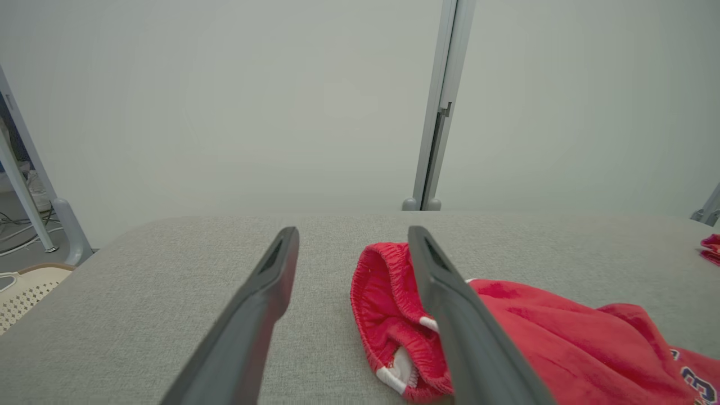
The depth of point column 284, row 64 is 61.8 centimeters.
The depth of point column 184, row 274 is 30.4 centimeters.
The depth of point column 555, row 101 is 70.4 centimeters.
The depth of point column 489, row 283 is 26.6 centimeters.
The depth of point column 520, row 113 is 71.4 centimeters.
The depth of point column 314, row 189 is 77.6 centimeters.
